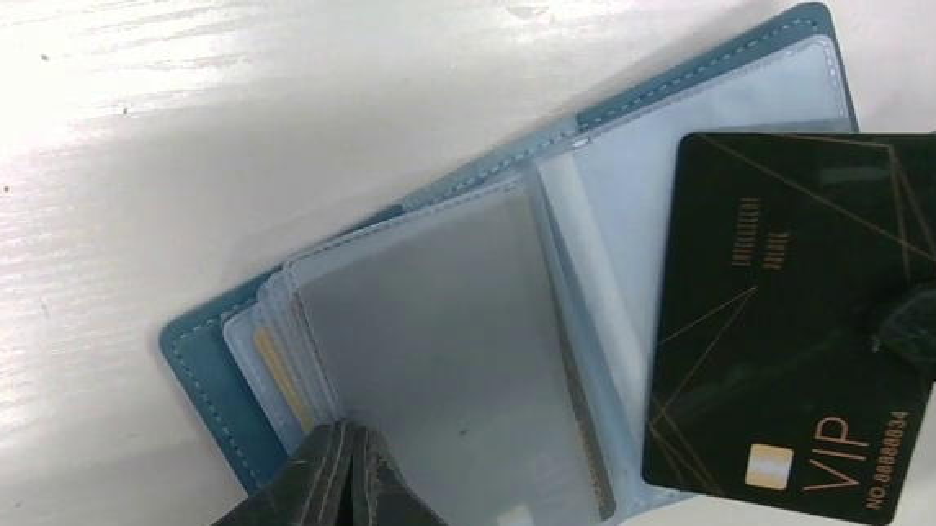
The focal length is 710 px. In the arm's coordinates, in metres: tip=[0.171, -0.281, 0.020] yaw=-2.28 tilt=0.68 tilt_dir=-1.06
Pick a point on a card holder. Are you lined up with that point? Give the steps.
Card holder: pixel (205, 369)
Where the gripper would land if lowered vertically: (341, 421)
Gap right in the picture ~ -0.029 m
Gap up in the picture ~ 0.016 m
Picture right, in the arm's axes = (cos(yaw), sin(yaw)) = (cos(-2.28), sin(-2.28)) = (-0.651, -0.759)
Picture up, in the arm's axes = (-sin(yaw), cos(yaw)) = (0.759, -0.651)
Move = gap right * picture right + gap up * picture up = -0.029 * (-0.651, -0.759) + 0.016 * (0.759, -0.651) = (0.031, 0.012) m
Target = tip + move = (0.171, -0.281) + (0.031, 0.012) = (0.202, -0.269) m
Length of the move = sqrt(0.031**2 + 0.012**2) = 0.033 m
Lined up (within 0.02 m)? 0.033 >= 0.02, so no
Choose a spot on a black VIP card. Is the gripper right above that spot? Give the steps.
Black VIP card: pixel (801, 288)
Where the gripper would land if lowered vertically: (341, 421)
Gap right in the picture ~ 0.090 m
Gap up in the picture ~ 0.032 m
Picture right, in the arm's axes = (cos(yaw), sin(yaw)) = (cos(-2.28), sin(-2.28)) = (-0.651, -0.759)
Picture up, in the arm's axes = (-sin(yaw), cos(yaw)) = (0.759, -0.651)
Move = gap right * picture right + gap up * picture up = 0.090 * (-0.651, -0.759) + 0.032 * (0.759, -0.651) = (-0.034, -0.089) m
Target = tip + move = (0.171, -0.281) + (-0.034, -0.089) = (0.137, -0.370) m
Length of the move = sqrt((-0.034)**2 + (-0.089)**2) = 0.095 m
Lined up (within 0.02 m)? 0.095 >= 0.02, so no
